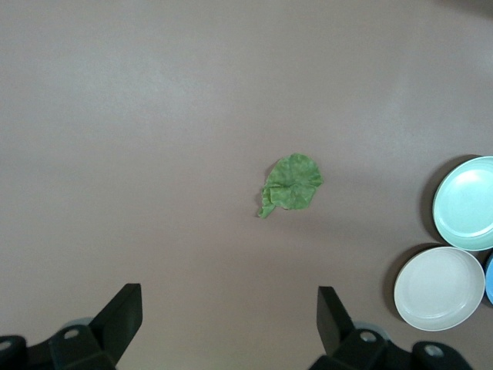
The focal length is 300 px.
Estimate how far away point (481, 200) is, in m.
0.61
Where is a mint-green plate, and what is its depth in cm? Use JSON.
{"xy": [463, 203], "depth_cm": 61.2}
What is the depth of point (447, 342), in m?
0.68
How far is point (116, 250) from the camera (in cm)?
61.4
